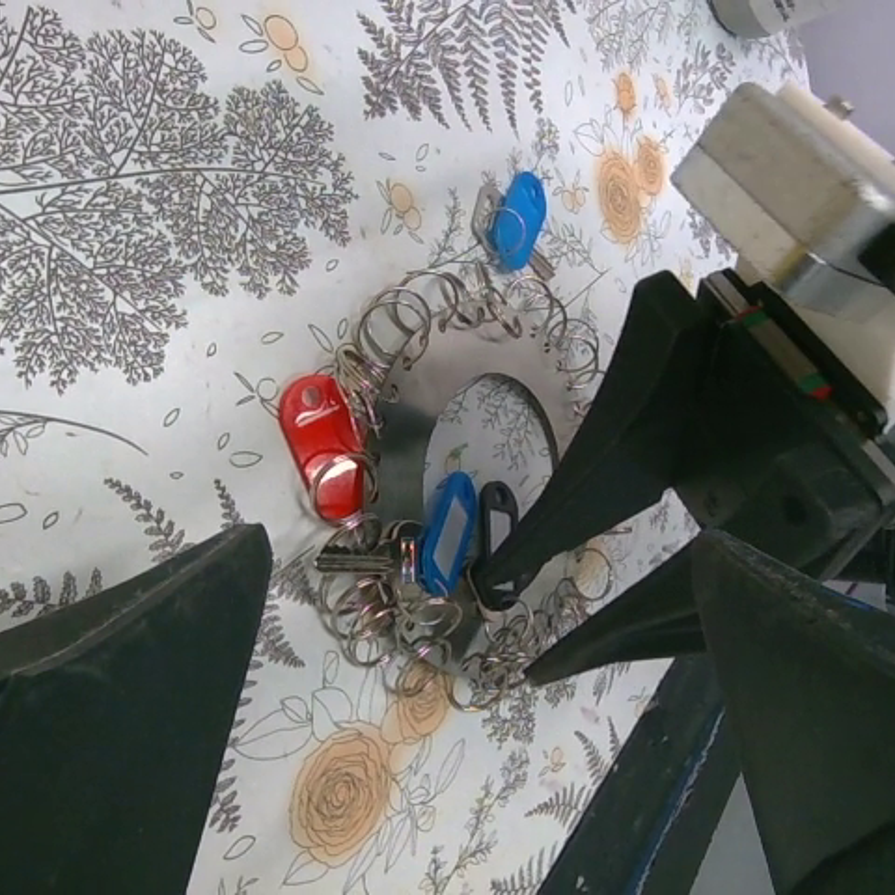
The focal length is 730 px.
Give me the longest visible dimension of the red key at x=316, y=414. [cm] No need to be exact.

Looks like 4 cm.

Which has the larger distance to the camera, the blue-tagged key at x=448, y=536 or the red key at x=316, y=414?

The blue-tagged key, I'd say.

What gripper opening do I need for the red key at x=316, y=414 (cm)? No need to be exact.

roughly 2 cm

